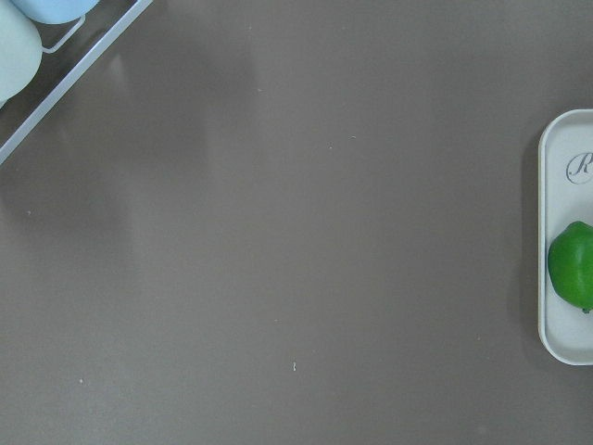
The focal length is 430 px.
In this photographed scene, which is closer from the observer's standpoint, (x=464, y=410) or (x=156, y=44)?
(x=156, y=44)

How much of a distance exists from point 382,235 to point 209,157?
0.536ft

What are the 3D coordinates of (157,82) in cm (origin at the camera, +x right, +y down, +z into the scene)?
(-11.8, -12.0, 36.3)

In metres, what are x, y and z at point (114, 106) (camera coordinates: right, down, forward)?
(-0.154, -0.100, 0.363)

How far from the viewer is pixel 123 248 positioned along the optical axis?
1.211ft

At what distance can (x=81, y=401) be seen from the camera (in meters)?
0.374

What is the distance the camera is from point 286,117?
368mm

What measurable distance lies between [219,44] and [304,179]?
0.441 ft

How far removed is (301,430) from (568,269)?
0.264 metres

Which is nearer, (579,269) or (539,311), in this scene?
(579,269)

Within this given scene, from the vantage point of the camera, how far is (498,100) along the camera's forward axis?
0.373m

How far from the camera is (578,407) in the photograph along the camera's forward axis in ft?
1.275

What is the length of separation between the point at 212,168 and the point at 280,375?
19.0 centimetres

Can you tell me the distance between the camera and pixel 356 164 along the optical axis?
37.2 cm

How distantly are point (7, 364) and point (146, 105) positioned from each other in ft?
0.834

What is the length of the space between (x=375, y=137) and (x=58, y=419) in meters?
0.369

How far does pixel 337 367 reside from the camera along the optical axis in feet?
1.246

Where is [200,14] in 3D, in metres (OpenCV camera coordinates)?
(-0.081, -0.177, 0.362)

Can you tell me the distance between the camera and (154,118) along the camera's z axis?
365mm

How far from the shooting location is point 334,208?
373mm
